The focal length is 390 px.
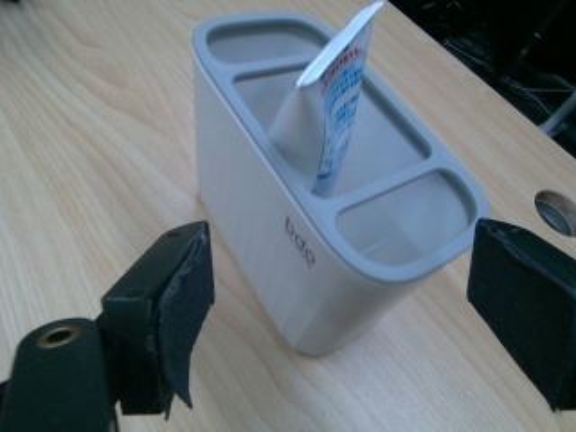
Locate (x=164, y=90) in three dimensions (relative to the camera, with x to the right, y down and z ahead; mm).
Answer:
(-97, -99, 314)

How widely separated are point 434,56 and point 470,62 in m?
1.536

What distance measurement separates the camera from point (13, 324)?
203mm

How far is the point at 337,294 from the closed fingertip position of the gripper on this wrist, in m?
0.043

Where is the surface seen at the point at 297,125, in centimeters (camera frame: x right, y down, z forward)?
(0.4, -3.1, 13.4)

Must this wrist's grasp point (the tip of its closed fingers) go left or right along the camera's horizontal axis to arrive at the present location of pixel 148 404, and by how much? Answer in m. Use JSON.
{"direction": "left", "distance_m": 0.039}

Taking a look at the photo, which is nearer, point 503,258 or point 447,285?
point 503,258

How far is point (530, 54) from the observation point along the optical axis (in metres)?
1.818

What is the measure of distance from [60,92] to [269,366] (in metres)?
0.245

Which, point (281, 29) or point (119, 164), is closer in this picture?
point (281, 29)

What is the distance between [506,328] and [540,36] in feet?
7.252

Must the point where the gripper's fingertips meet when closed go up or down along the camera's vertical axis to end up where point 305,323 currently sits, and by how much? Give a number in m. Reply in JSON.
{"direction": "down", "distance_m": 0.044}

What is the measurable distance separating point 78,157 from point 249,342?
0.166 m

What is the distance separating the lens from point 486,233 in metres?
0.088

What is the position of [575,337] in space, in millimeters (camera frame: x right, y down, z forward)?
(49, 21, 64)

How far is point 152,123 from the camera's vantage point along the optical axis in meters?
0.293

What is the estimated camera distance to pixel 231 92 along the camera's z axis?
161mm

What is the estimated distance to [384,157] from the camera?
0.633 feet

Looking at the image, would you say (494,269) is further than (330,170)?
No

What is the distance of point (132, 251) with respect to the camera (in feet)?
0.772

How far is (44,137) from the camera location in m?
0.269

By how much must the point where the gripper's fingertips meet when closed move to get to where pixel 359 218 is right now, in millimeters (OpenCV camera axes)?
(24, -5, 101)

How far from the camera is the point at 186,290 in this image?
0.258 feet

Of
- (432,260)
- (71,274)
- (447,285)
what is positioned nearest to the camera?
(432,260)

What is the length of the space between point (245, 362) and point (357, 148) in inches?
5.07

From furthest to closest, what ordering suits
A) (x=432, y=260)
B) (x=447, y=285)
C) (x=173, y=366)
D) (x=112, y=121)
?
(x=112, y=121)
(x=447, y=285)
(x=432, y=260)
(x=173, y=366)

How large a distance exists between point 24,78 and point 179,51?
0.386 feet
